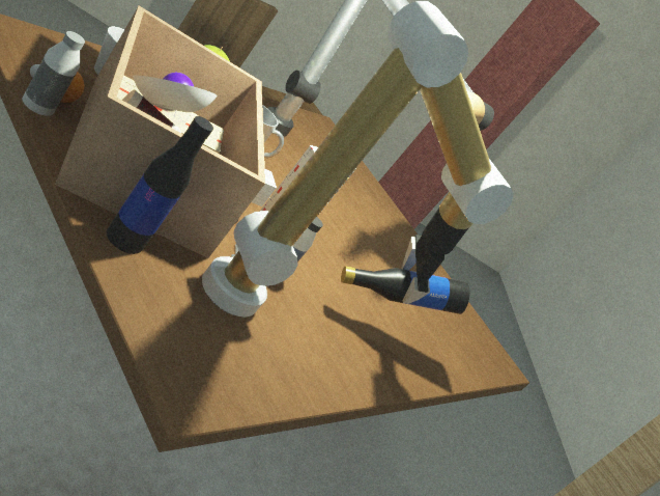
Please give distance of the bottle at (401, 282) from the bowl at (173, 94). around 0.49 m
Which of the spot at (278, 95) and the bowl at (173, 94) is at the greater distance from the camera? the spot at (278, 95)
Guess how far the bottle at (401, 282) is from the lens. around 1.32 m
